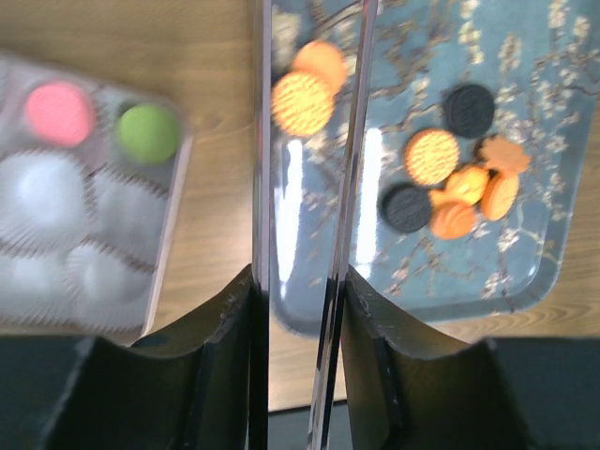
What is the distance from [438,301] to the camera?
383 millimetres

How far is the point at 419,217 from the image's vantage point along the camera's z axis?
332mm

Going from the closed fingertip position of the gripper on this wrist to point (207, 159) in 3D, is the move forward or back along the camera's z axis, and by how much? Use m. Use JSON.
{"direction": "forward", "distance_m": 0.152}

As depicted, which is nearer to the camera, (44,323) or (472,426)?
(472,426)

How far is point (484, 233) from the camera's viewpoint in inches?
14.50

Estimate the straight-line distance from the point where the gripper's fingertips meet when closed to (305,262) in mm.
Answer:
192

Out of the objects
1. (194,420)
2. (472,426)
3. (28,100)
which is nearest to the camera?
(472,426)

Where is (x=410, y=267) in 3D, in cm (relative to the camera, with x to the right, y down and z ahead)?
(10.6, 4.0, 36.2)

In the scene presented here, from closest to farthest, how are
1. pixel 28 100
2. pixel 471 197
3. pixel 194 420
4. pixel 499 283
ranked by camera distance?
pixel 194 420 < pixel 28 100 < pixel 471 197 < pixel 499 283

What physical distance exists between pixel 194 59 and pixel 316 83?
9.6 cm

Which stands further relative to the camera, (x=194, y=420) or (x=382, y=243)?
(x=382, y=243)

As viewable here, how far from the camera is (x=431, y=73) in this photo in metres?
0.309

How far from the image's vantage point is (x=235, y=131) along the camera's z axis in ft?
0.983

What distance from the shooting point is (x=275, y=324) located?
358 millimetres

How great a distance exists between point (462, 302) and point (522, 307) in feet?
0.218

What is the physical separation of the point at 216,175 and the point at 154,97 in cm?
7.5

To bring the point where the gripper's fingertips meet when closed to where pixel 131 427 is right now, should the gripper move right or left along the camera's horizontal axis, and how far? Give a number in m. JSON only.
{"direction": "left", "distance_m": 0.020}

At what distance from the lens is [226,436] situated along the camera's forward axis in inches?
3.29

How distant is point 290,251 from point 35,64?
235mm

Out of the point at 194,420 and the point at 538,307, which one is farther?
the point at 538,307

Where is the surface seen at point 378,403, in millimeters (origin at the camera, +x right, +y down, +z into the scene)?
(14, 32, 67)

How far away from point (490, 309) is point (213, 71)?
35.7 cm

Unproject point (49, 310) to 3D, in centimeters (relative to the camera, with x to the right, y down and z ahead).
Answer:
(-19.5, 6.4, 27.9)

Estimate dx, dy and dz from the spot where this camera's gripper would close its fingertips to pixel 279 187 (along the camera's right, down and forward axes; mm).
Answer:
(-18, -52, 166)

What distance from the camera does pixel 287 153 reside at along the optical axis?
1.007 feet

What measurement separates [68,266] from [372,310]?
0.873 feet

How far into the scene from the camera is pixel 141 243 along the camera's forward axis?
298 mm
